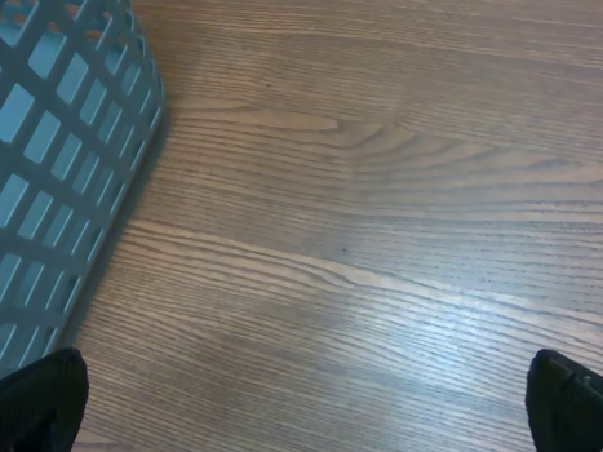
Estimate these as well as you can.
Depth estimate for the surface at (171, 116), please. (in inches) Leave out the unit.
15.0

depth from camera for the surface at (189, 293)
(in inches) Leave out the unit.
12.9

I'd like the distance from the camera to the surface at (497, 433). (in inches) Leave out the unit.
11.0

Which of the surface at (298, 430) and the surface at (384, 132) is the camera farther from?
surface at (384, 132)

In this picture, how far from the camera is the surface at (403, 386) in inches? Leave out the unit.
11.5

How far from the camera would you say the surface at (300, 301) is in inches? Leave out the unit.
12.5

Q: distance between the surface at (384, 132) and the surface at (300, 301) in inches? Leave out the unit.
6.2

